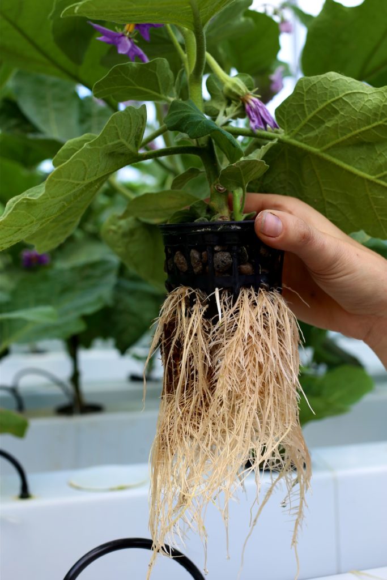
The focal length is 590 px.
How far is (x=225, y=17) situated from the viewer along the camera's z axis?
42cm

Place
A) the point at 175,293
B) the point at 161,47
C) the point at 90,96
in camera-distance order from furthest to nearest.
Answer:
the point at 90,96, the point at 161,47, the point at 175,293

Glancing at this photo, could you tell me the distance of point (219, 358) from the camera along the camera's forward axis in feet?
1.06

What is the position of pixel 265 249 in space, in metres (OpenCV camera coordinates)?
(0.04, -0.02, 0.32)

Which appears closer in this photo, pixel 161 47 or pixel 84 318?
pixel 161 47

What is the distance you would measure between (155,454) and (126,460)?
562 mm

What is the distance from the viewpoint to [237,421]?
0.32 meters

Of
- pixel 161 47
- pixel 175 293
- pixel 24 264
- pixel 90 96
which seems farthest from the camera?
pixel 24 264

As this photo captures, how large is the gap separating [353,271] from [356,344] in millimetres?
1227

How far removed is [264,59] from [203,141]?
13.9 inches

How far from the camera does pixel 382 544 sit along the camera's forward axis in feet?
1.80

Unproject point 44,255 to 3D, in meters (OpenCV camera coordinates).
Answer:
(-0.24, -0.06, 0.95)

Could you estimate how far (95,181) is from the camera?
334 mm

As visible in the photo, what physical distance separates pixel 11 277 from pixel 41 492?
50 centimetres

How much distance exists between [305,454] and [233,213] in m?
0.15

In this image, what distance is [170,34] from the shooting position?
15.8 inches

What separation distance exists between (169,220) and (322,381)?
495 millimetres

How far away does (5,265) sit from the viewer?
3.35 feet

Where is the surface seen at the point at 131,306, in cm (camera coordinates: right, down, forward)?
(-10, 3, 91)

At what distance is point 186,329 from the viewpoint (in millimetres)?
318

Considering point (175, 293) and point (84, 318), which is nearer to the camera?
point (175, 293)

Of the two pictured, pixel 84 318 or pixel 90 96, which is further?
pixel 84 318

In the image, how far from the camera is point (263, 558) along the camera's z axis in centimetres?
51
